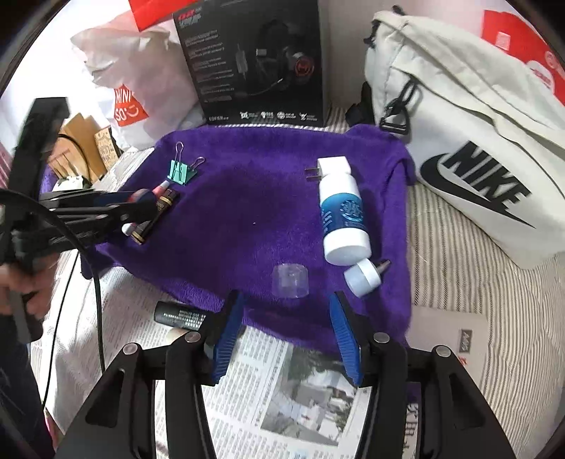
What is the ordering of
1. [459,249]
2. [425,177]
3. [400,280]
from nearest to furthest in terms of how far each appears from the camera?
[400,280] < [459,249] < [425,177]

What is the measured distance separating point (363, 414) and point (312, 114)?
0.35 m

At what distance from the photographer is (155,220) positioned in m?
0.22

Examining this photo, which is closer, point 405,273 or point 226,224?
point 405,273

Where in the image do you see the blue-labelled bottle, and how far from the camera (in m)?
(343,220), 0.155 m

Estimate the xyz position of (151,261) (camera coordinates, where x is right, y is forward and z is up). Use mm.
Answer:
(-143, 197, -23)

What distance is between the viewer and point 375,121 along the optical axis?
0.701ft

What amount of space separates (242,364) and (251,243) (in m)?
0.11

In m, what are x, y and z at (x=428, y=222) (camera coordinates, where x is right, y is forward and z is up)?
(0.148, 0.191, 0.018)

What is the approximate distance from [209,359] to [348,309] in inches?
2.57

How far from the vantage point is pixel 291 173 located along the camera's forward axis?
0.23 m

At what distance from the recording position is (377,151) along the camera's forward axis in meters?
0.20

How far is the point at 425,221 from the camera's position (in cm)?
19.2

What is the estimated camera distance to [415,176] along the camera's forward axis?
0.20 metres

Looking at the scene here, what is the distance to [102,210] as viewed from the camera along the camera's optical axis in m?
0.12

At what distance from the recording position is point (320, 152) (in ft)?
0.76

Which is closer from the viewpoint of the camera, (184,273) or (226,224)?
(184,273)

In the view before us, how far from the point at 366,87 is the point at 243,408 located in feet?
1.43
